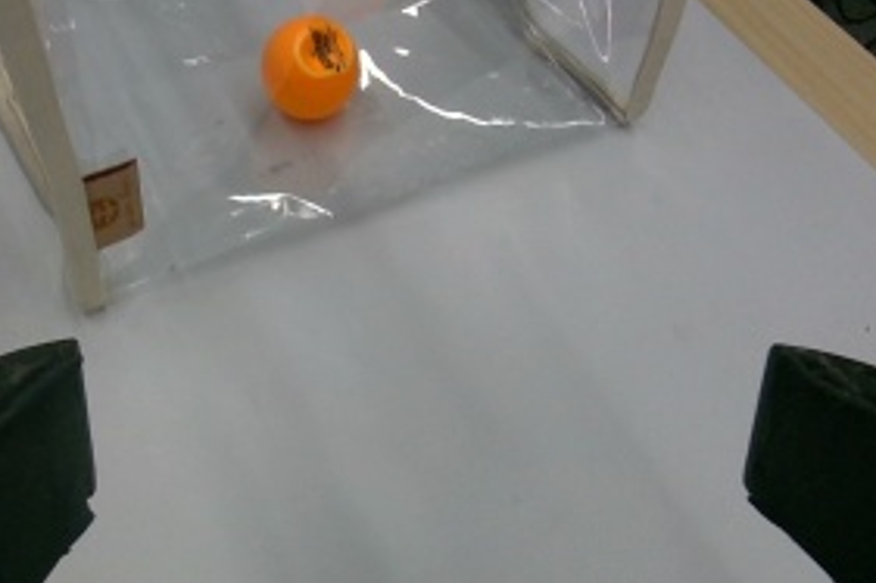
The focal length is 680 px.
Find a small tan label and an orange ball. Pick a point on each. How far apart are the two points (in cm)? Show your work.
Small tan label: pixel (116, 182), depth ≈ 19.9 cm
Orange ball: pixel (310, 60), depth ≈ 27.0 cm
Offset in the image plane ≈ 8.2 cm
Depth offset = 27.0 − 19.9 = 7.1 cm
Total distance = √(offset in the image plane² + depth offset²) = √(8.2² + 7.1²) = 10.8 cm
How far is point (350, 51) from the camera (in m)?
0.278
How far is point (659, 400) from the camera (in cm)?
24.3
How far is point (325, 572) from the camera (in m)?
0.206
